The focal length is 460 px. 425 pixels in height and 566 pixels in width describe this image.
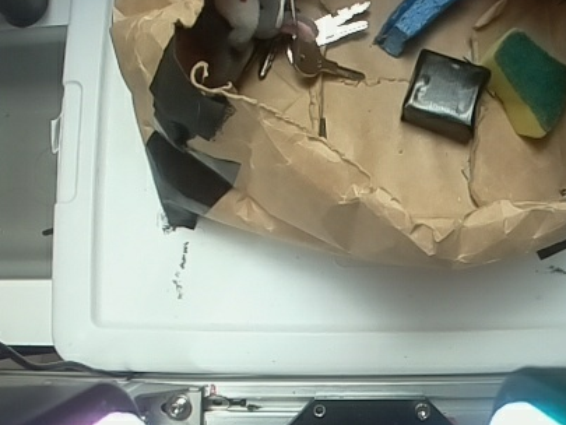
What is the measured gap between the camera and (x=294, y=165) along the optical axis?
188 millimetres

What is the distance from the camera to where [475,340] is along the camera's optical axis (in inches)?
10.54

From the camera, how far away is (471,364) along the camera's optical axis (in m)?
0.266

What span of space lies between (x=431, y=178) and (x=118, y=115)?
210 mm

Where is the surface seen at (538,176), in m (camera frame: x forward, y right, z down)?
(0.280, 0.159, -0.023)

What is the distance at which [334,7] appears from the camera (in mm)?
311

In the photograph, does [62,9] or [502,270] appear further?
[62,9]

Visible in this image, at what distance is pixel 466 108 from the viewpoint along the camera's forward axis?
274 millimetres

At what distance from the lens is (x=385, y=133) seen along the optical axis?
0.298 metres

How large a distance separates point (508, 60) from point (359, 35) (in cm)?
9.6

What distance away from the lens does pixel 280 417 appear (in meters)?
0.270

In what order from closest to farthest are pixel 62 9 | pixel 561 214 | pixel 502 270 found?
pixel 561 214, pixel 502 270, pixel 62 9

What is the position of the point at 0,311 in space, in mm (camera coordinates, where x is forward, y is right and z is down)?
(320, -200, 68)

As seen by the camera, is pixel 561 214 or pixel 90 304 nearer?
pixel 561 214

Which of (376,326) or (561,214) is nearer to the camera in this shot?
(561,214)

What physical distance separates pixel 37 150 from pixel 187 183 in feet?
0.667

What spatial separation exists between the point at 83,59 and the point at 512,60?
0.915ft

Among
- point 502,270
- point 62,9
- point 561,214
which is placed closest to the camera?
point 561,214

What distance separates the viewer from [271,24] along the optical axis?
0.916ft

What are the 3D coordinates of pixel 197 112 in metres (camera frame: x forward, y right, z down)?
(0.188, -0.034, -0.040)

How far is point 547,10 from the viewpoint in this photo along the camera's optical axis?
28.8 cm

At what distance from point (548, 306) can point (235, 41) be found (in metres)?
0.247
